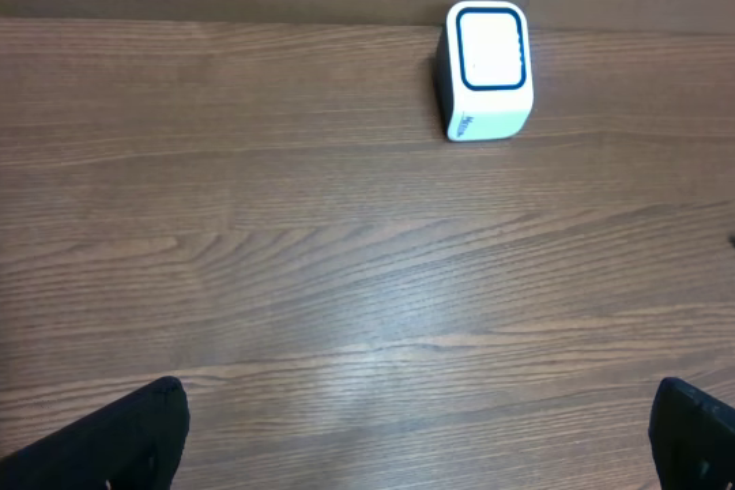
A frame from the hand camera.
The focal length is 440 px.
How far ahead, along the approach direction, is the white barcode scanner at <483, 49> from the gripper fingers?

approximately 16.6 in

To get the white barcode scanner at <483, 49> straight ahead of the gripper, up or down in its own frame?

up

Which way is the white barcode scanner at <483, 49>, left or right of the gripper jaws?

right

